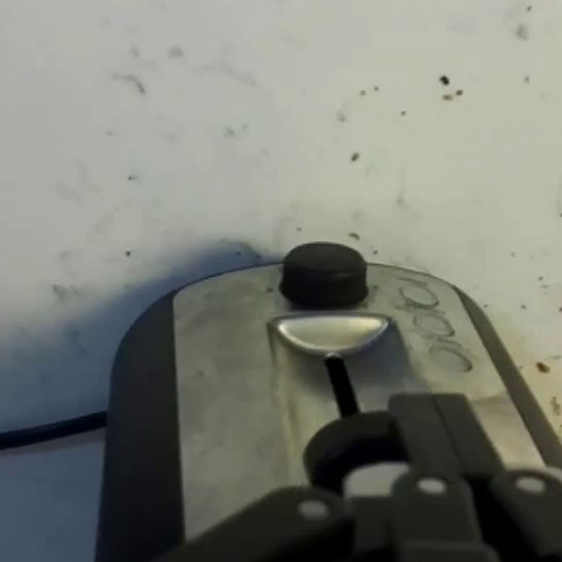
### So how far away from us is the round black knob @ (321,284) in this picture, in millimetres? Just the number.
287

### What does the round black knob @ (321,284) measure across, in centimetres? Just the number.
3

